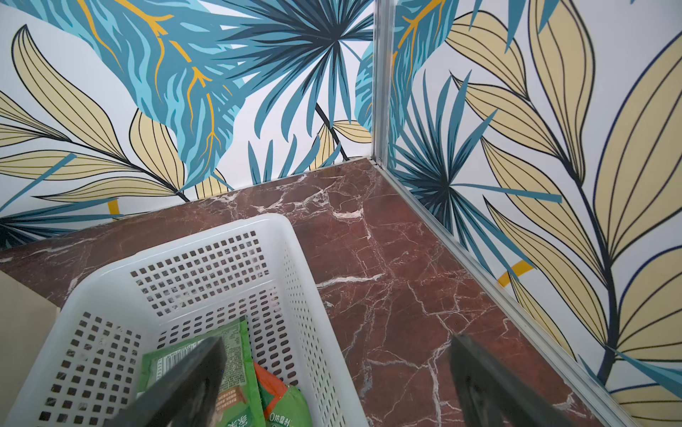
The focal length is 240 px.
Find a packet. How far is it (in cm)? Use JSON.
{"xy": [285, 405], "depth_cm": 26.3}
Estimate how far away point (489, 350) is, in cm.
30.3
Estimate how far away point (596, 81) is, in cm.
23.5
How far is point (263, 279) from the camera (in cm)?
38.6
